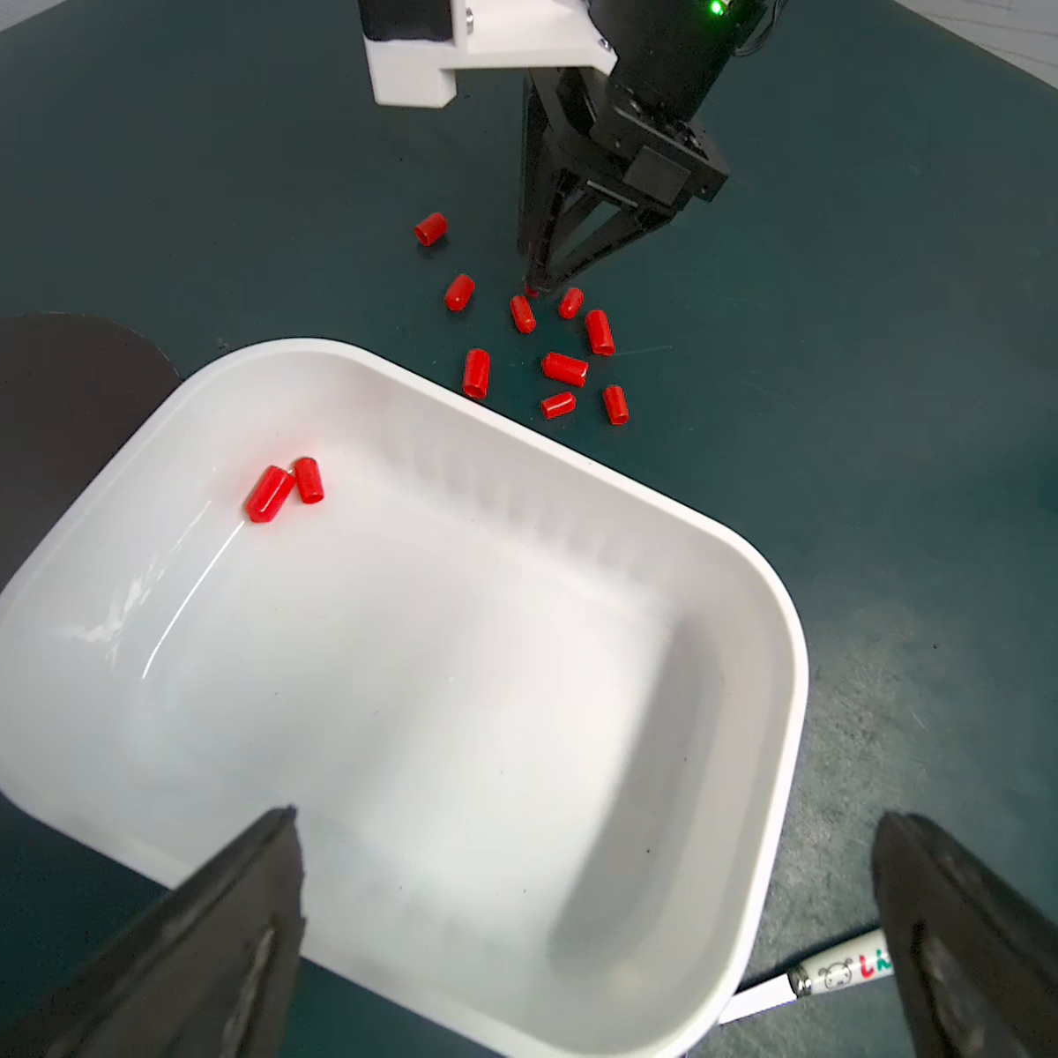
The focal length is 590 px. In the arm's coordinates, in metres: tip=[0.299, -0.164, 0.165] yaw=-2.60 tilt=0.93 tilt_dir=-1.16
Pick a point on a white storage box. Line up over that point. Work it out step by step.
White storage box: at (492, 659)
Spot straight below the gripper: (532, 832)
Offset right in the image ≈ -0.020 m
Offset up in the image ≈ 0.062 m
Image right, in the arm's axes = (cos(yaw), sin(yaw)) = (cos(-2.60), sin(-2.60)) = (-0.857, -0.516)
Image up, in the arm's axes = (-sin(yaw), cos(yaw)) = (0.516, -0.857)
Move = offset right × image right + offset up × image up = -0.020 × (-0.857, -0.516) + 0.062 × (0.516, -0.857) = (0.049, -0.043) m
Target = tip + move = (0.299, -0.164) + (0.049, -0.043) = (0.348, -0.207) m
Length of the move = √(0.049² + (-0.043)²) = 0.065 m
Lined up to begin with (within 0.02 m)? 0.065 ≥ 0.02, so no
